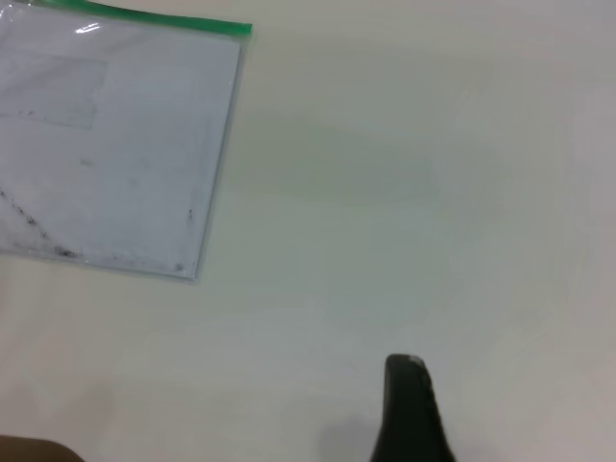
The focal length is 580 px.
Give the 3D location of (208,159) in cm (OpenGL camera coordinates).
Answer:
(-7.9, 6.4, -49.0)

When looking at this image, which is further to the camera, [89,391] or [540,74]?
[540,74]

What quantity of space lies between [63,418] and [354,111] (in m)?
0.335

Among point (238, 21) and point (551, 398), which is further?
point (238, 21)

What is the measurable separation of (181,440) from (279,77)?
1.014 ft

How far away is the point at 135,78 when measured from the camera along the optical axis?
509mm

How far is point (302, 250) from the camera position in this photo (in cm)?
47.1

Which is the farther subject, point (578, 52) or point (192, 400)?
point (578, 52)

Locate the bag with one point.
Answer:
(116, 144)

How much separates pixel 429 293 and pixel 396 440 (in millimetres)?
383

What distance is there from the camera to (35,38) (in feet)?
1.693

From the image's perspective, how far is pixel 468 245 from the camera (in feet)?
1.571

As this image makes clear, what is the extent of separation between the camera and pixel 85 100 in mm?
500

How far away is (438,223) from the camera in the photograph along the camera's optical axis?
0.483 metres

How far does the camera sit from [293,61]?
0.522m

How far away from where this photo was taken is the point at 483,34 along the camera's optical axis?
1.772 feet

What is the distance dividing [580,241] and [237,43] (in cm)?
33.9

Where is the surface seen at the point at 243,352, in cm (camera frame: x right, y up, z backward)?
(-4.5, -8.9, -44.5)
